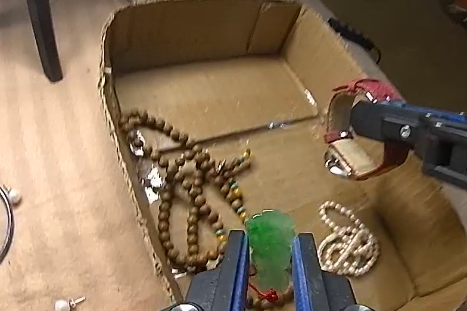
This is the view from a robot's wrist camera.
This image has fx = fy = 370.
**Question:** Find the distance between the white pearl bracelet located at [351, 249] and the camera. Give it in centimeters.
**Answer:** 23.0

